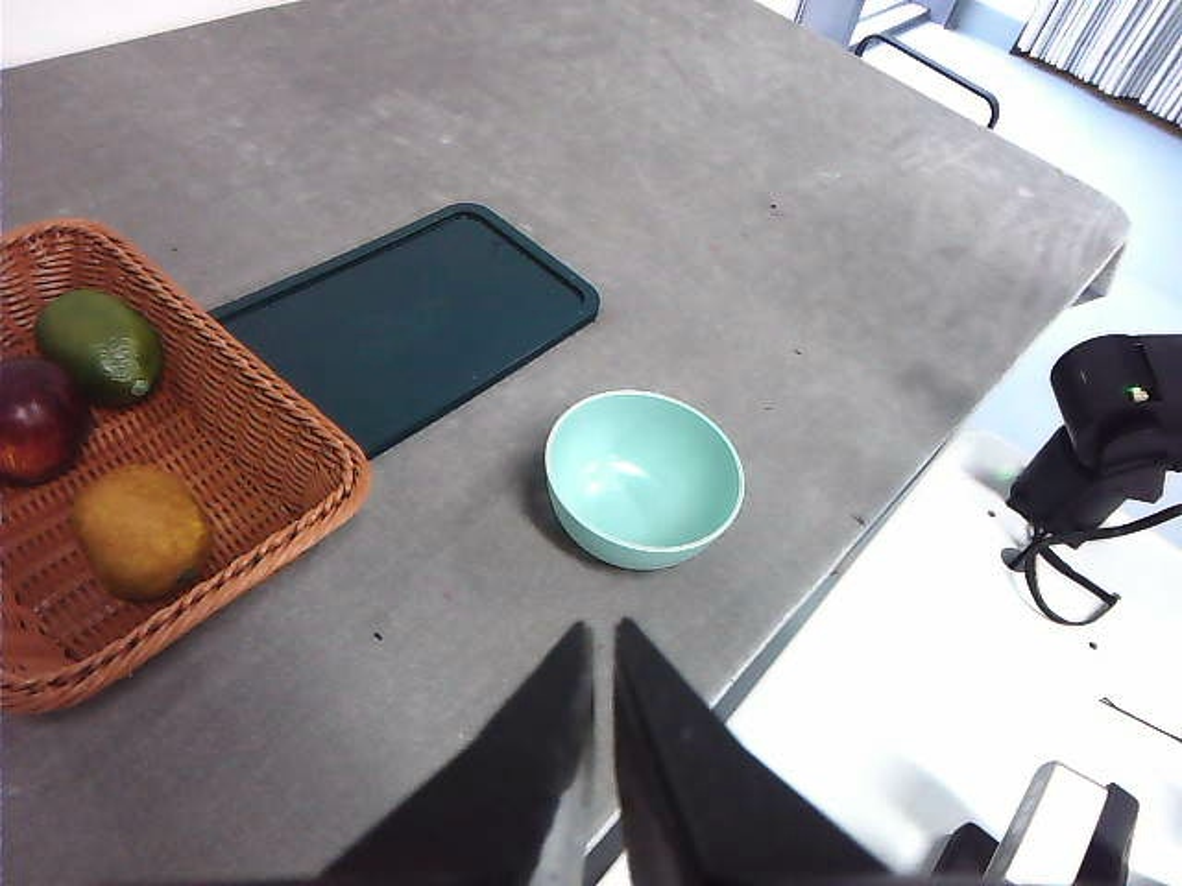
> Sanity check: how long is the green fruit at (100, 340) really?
7.3 cm.
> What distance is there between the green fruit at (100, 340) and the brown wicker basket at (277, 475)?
About 12.1 cm, straight-line.
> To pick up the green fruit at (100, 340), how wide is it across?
About 5.0 cm, judging by the image.
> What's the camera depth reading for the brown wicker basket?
The brown wicker basket sits about 48.0 cm away.
